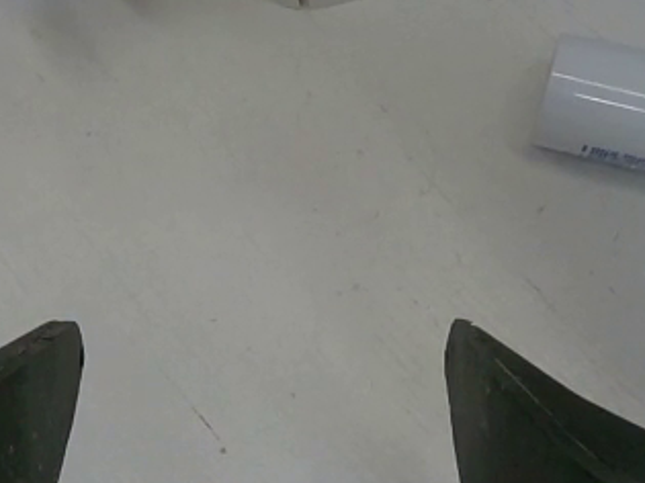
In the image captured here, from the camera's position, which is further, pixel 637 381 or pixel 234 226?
pixel 234 226

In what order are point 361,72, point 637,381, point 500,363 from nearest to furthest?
point 500,363 → point 637,381 → point 361,72

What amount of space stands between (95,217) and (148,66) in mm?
74

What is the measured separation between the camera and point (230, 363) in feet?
1.06

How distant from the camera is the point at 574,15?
13.62 inches

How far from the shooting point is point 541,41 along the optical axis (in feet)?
1.13

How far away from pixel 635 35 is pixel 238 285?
0.643ft

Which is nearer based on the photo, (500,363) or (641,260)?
(500,363)

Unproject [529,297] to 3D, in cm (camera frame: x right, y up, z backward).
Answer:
(8.1, -2.2, -31.6)

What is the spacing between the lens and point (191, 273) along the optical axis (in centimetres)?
33.6

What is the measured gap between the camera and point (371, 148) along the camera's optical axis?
13.42 inches

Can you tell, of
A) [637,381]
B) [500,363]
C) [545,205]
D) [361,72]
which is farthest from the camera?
[361,72]

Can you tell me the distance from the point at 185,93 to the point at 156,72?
0.059ft

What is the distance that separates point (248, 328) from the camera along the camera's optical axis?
32.6 cm

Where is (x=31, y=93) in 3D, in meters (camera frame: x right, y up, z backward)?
(-0.135, 0.069, -0.369)

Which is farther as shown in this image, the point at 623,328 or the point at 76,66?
the point at 76,66

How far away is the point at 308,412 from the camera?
1.030 ft

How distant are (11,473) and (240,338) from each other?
0.21 meters

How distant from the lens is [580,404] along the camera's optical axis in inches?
4.14

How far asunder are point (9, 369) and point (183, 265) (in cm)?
22.4

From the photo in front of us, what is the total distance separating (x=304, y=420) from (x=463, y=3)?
19.2 cm

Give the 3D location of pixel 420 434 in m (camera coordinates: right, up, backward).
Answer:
(0.037, -0.074, -0.307)

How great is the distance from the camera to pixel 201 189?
345 mm
